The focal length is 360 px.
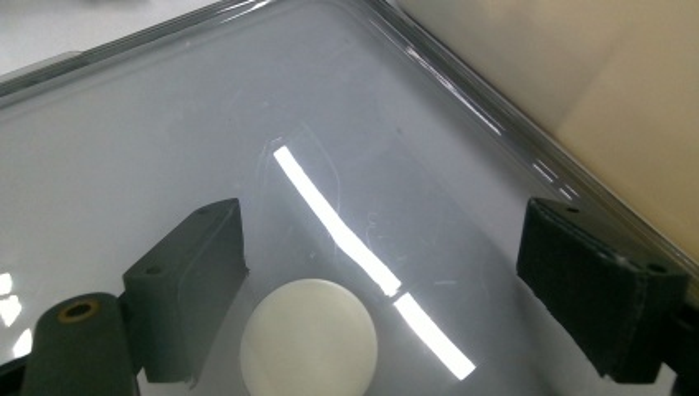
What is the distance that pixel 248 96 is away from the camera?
142 mm

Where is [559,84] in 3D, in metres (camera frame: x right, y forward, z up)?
(0.067, 0.112, 0.036)

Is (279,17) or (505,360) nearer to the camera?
(505,360)

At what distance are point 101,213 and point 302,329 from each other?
0.258 feet

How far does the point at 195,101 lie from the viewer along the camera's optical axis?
14.1cm

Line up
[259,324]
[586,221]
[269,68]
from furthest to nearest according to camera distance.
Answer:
[269,68], [259,324], [586,221]

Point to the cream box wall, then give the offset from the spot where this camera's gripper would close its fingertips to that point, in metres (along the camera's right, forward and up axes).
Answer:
[577,99], offset (0.062, -0.003, 0.039)

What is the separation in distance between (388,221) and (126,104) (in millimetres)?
113

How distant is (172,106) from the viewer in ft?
0.46

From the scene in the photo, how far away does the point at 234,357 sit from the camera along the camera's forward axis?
0.316ft

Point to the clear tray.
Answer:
[165,132]

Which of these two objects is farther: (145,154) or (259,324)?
(145,154)

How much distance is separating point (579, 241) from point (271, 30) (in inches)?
5.80

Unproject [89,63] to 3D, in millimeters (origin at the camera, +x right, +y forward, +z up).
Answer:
(-110, 151, 58)

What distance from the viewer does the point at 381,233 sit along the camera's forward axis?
0.372 feet

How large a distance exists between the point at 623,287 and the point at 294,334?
74mm

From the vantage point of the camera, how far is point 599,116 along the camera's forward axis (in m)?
0.10

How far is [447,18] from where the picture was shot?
0.14 m

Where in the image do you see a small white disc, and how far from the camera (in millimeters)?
[309,342], 95 millimeters

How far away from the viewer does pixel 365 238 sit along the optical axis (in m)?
0.11
